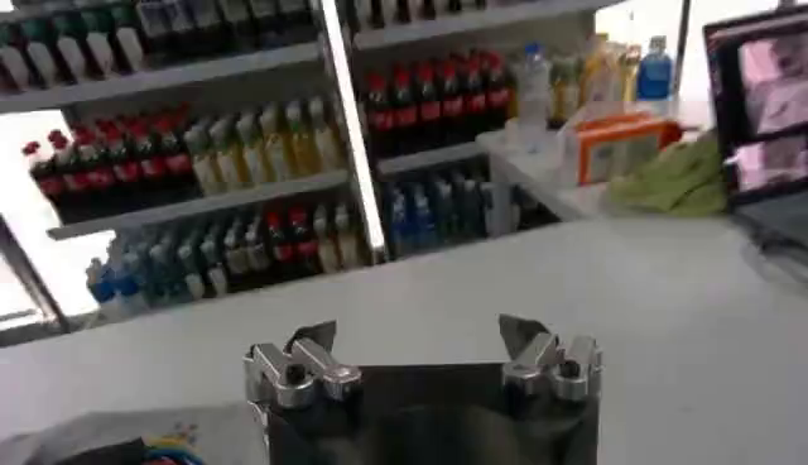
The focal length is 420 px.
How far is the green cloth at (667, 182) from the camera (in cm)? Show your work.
True size ≈ 9.3 cm
Endpoints: (658, 155), (678, 215)
Size in the image = √((678 - 658)² + (215 - 155)²) = 63 px
Distance = focal length · true size / size in the image = 420 · 9.3 / 63 = 62.0 cm
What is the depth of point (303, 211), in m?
1.346
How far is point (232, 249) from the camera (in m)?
1.310
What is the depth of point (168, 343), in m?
0.500
